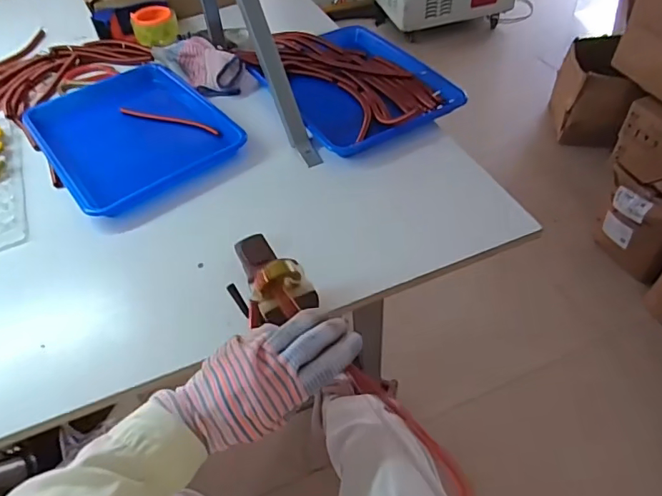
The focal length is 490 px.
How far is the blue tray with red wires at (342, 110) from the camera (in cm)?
81.5
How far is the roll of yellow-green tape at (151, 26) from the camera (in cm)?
98.1
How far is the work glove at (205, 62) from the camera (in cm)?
87.0
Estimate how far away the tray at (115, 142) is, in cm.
77.4
